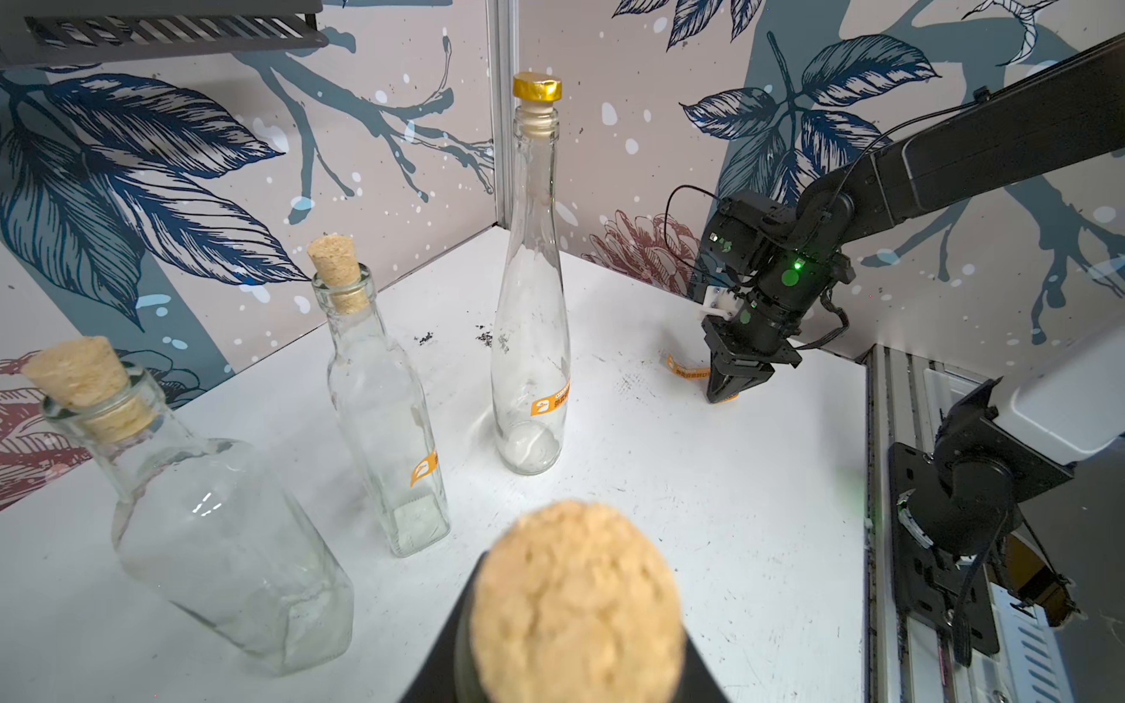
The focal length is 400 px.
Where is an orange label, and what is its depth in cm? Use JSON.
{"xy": [548, 403], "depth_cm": 35.6}
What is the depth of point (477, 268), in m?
0.726
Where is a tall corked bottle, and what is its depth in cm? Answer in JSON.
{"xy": [217, 538], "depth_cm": 18.8}
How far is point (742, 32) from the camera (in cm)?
50.5
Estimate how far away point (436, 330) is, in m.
0.591
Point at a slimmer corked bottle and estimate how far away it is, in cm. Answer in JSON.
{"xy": [372, 379], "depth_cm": 24.1}
